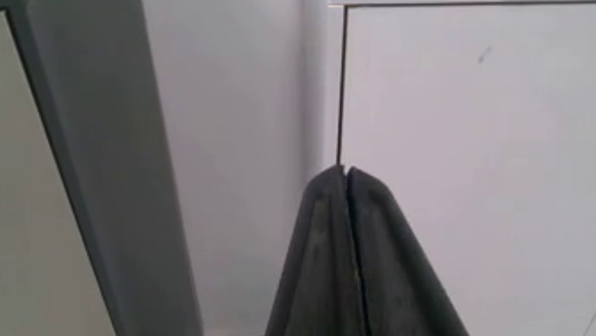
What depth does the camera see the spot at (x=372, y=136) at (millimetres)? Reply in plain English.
The distance between the lens and the spot at (x=372, y=136) is 417 mm.
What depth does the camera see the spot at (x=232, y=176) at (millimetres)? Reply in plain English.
The distance between the lens and the spot at (x=232, y=176) is 766 mm.
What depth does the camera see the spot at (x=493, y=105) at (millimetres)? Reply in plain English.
The distance between the lens and the spot at (x=493, y=105) is 407 mm.
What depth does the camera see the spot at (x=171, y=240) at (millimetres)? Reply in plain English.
The distance between the lens and the spot at (x=171, y=240) is 735 mm.
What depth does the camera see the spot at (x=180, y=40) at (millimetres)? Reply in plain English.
The distance between the lens and the spot at (x=180, y=40) is 658 mm.
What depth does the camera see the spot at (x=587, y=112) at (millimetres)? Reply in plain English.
The distance between the lens and the spot at (x=587, y=112) is 412 mm.
